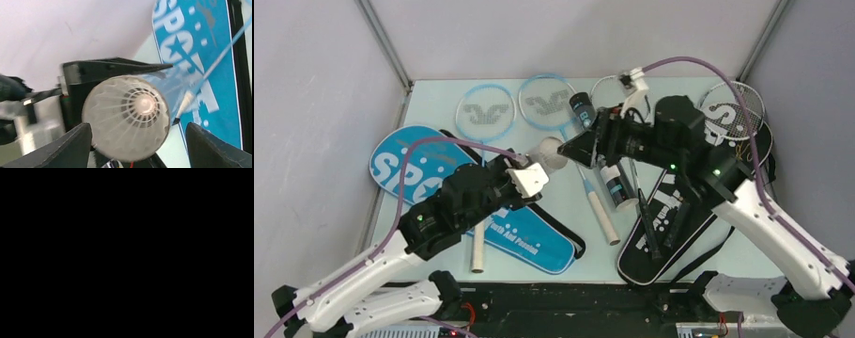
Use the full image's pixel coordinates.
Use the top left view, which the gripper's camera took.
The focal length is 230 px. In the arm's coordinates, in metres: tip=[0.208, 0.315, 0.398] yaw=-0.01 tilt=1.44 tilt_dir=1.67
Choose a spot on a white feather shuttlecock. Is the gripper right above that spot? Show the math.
White feather shuttlecock: at (128, 117)
Spot straight below the gripper: (160, 138)
Gap right in the picture ≈ -0.025 m
Gap up in the picture ≈ 0.023 m
Picture right, in the arm's axes = (cos(yaw), sin(yaw)) = (cos(-0.01), sin(-0.01)) = (1.000, -0.010)
Picture up, in the arm's axes = (-sin(yaw), cos(yaw)) = (0.010, 1.000)
Move = gap right * picture right + gap up * picture up = -0.025 * (1.000, -0.010) + 0.023 * (0.010, 1.000) = (-0.025, 0.023) m
New position = tip + move = (0.208, 0.315) + (-0.025, 0.023) = (0.183, 0.338) m
Length of the move = sqrt((-0.025)^2 + 0.023^2) = 0.034 m
Lined up (within 0.02 m)? 0.034 >= 0.02, so no
